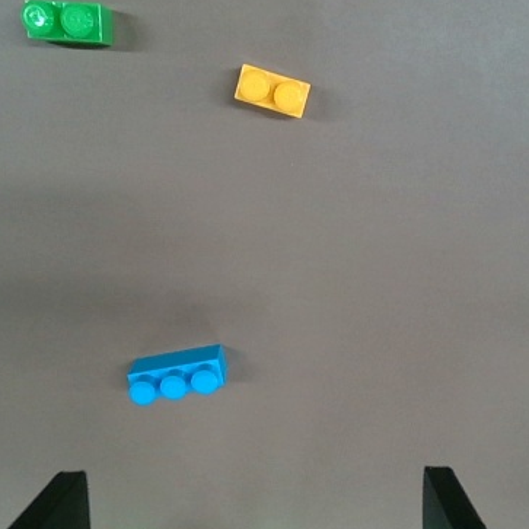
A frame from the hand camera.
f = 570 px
Real size question: the yellow block at pixel [263, 88] or the blue brick at pixel [175, 375], which is bigger?
A: the yellow block
B: the blue brick

B

If the blue brick at pixel [175, 375] stays put, which way does the yellow block at pixel [263, 88] go to reach it, right or left?
A: right
B: left

B

Someone wants to drag the green brick at pixel [59, 22] to the blue brick at pixel [175, 375]. Do they drag it right or left in the picture?
A: left
B: right

B

Considering only the image's vertical axis, to reach the blue brick at pixel [175, 375], which way does the green brick at pixel [59, 22] need to move?
A: down
B: up

A

